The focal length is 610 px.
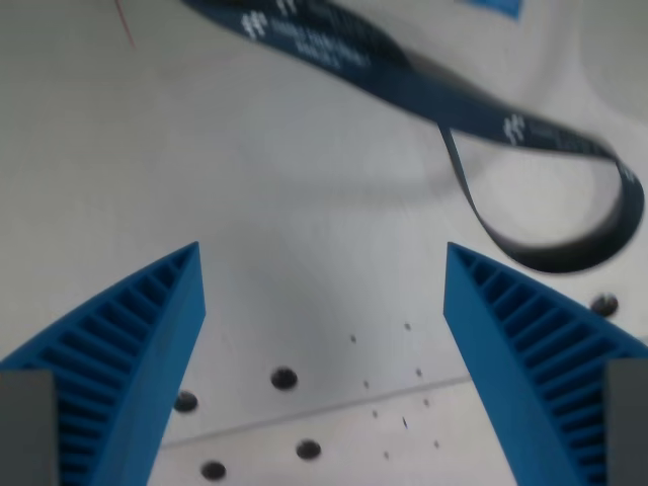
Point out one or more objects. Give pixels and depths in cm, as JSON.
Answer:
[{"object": "dark blue lanyard", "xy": [424, 91], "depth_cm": 32.1}, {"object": "pale grey tabletop", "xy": [203, 172], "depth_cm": 35.1}]

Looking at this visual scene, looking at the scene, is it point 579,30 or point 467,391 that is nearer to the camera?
point 579,30

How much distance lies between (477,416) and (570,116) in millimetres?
207

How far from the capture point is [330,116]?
339mm

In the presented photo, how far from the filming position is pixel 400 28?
0.322m

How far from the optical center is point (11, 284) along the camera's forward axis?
37.8cm

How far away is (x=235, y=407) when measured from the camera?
1.371ft

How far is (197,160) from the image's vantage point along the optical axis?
348mm

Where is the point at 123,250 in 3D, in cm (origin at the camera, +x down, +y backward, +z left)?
(0.1, -37.0, 12.3)

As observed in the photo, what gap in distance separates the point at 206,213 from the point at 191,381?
12.0 cm

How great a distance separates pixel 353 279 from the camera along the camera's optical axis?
379mm

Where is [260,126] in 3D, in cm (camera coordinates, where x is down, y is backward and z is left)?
(-6.9, -34.0, 3.7)

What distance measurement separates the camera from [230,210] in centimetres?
36.0

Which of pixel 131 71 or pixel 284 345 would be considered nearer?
pixel 131 71

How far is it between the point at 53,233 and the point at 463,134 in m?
0.243

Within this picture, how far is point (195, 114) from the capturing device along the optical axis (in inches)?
13.30

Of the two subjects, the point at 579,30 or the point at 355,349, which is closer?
the point at 579,30

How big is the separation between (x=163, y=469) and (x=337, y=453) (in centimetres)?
12.5
